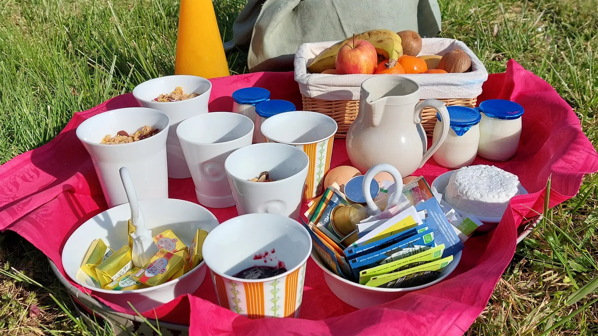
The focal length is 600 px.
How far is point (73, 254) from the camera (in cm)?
63.2
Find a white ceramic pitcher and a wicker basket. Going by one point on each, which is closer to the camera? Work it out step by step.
White ceramic pitcher: pixel (392, 126), depth ≈ 74.0 cm
Wicker basket: pixel (353, 107), depth ≈ 86.8 cm
Comparison: 74.0 < 86.8
Answer: white ceramic pitcher
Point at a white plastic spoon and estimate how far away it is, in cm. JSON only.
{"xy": [137, 221], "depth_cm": 62.4}
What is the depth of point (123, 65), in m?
1.215
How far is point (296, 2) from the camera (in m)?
1.055
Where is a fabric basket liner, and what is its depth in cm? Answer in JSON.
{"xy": [424, 81], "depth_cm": 81.6}
